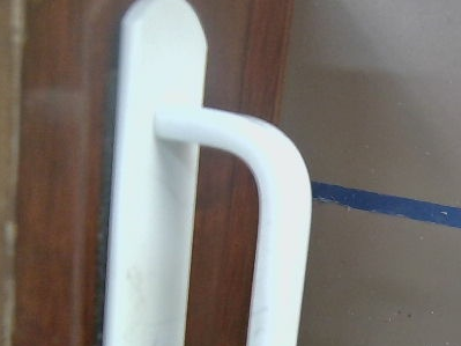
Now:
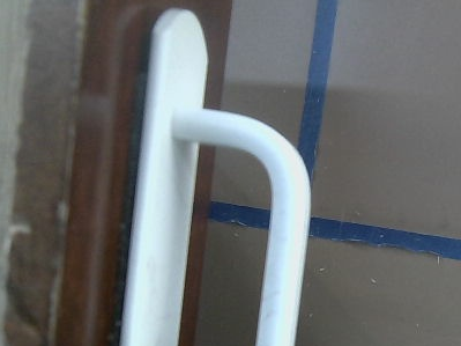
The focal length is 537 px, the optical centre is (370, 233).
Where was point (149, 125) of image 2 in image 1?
moved
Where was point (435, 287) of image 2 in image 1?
out of view
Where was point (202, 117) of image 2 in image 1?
moved
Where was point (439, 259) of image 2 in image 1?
out of view
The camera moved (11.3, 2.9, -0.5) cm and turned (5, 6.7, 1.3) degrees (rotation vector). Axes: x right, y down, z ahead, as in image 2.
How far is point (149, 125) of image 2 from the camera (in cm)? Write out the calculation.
Match in image 1: it moved, so can't triangulate
Estimated depth ~ 10.6 cm
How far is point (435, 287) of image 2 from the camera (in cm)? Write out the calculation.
Match in image 1: out of view, so can't triangulate
Estimated depth ~ 25.3 cm
